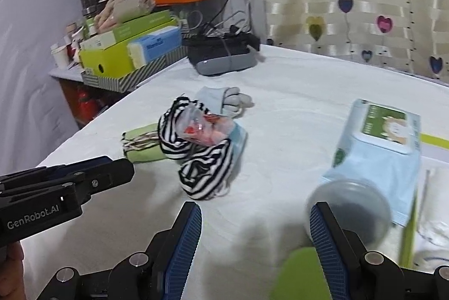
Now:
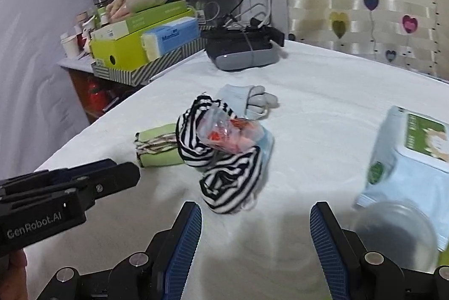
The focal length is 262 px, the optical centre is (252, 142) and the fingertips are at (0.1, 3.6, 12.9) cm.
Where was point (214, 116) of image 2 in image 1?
[191, 114]
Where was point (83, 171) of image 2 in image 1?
[79, 167]
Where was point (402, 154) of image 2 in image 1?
[358, 139]
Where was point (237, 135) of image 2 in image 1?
[210, 128]
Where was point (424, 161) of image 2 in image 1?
[380, 145]
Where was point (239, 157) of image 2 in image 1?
[213, 149]
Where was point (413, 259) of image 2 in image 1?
[374, 235]
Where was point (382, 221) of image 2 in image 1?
[340, 199]
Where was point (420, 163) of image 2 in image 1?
[376, 146]
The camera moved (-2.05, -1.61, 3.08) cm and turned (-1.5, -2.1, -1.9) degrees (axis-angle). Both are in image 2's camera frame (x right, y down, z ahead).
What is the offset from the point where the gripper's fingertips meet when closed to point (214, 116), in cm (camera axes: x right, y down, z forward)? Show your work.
Same point in image 1: (191, 114)
Lens distortion: too large to triangulate
Depth by eye ≈ 26.4 cm
Right of the camera = (x - centre x) × depth / focal length = (214 - 252) × 26.4 / 262 = -3.8 cm
Down from the camera = (y - centre y) × depth / focal length = (116 - 142) × 26.4 / 262 = -2.6 cm
Offset = (right, down, depth) - fingertips = (-3.8, -2.6, 26.4) - (0.1, 3.6, 12.9) = (-3.9, -6.2, 13.5) cm
Would closing now pinch that exact spot? no
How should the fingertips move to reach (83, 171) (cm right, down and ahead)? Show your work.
Same point in image 1: (79, 167)
Lens distortion: too large to triangulate
Depth by eye ≈ 17.4 cm
Right of the camera ≈ -13.4 cm
Down from the camera ≈ 2.3 cm
Offset = (right, down, depth) - fingertips = (-13.4, 2.3, 17.4) - (0.1, 3.6, 12.9) = (-13.5, -1.3, 4.5) cm
Would closing now pinch that exact spot? no
